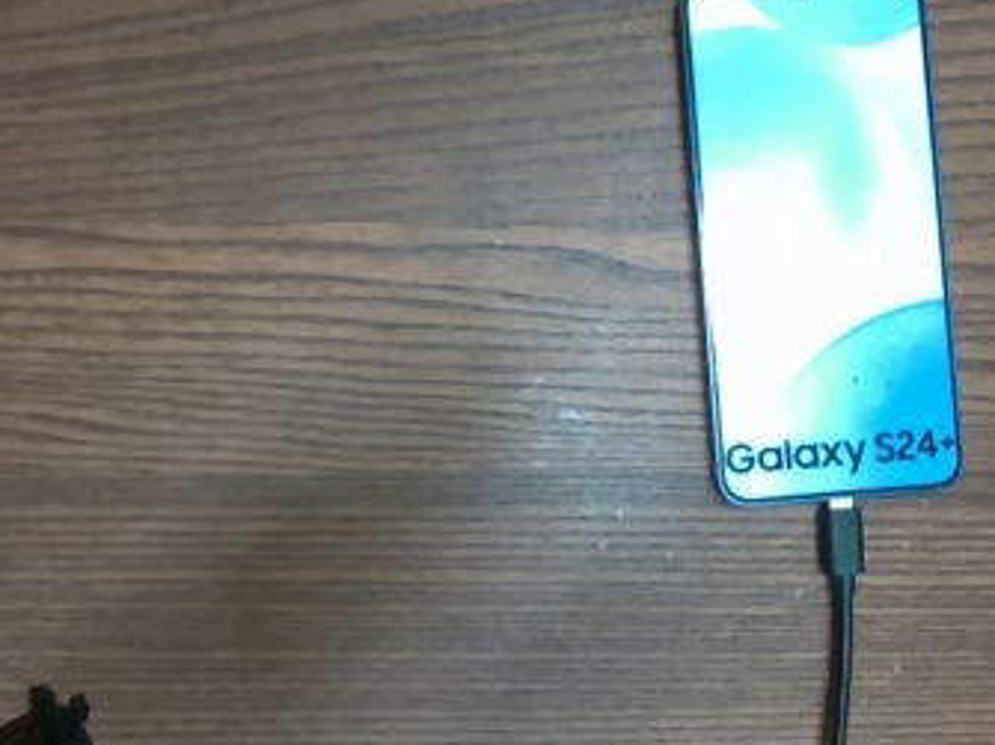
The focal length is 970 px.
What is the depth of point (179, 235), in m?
0.281
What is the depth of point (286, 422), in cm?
28.2
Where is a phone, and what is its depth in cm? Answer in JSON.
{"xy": [809, 54], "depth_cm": 29.0}
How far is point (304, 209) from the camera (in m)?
0.284
